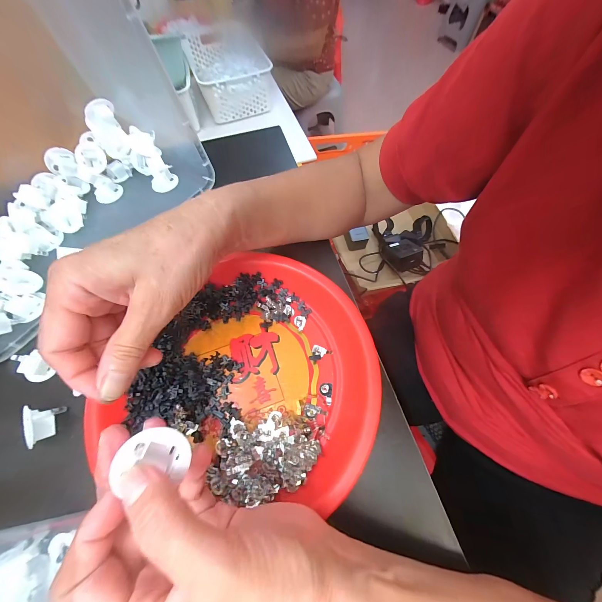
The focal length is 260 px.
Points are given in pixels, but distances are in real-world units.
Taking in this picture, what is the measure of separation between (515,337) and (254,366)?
233 millimetres

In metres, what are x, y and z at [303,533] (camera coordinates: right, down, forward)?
(0.001, 0.121, 0.134)

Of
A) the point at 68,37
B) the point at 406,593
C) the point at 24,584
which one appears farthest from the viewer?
the point at 68,37

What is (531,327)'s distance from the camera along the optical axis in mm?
212

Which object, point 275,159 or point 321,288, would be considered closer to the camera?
point 321,288

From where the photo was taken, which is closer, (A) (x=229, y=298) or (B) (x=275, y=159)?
(A) (x=229, y=298)

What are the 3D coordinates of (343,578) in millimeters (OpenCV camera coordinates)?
(21, 134, 124)

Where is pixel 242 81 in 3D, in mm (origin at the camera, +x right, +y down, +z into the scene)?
(-163, -615, 721)

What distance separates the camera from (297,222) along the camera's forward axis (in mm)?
235

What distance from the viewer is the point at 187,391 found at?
0.22 m

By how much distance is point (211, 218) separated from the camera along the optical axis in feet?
0.53

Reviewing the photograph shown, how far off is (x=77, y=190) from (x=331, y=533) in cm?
43.1

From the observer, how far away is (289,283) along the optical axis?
0.849 ft

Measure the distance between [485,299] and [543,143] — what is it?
135 millimetres

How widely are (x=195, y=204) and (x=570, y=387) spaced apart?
298 mm

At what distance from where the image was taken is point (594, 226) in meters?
0.16

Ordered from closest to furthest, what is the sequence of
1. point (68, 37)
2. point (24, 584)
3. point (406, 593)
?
point (406, 593) → point (24, 584) → point (68, 37)

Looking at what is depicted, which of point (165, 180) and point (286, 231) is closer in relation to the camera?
point (286, 231)

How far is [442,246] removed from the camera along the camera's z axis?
0.72 meters

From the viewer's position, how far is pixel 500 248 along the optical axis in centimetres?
21.2

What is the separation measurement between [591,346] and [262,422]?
248mm

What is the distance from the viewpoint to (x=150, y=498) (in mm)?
107

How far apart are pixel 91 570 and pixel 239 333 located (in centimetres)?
16.3
